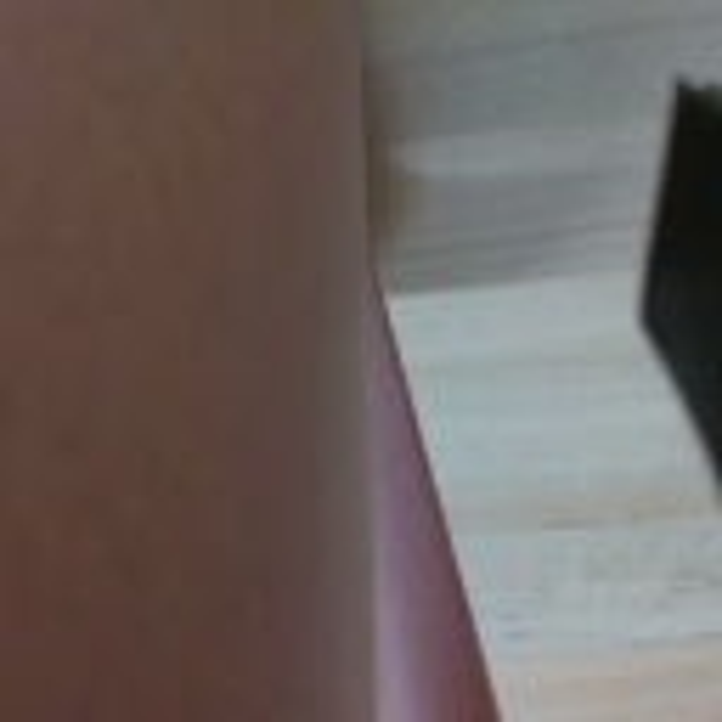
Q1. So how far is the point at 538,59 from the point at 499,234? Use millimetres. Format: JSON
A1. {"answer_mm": 22}

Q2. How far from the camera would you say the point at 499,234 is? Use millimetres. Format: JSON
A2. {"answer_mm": 119}

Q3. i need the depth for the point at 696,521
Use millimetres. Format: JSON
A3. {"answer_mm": 152}

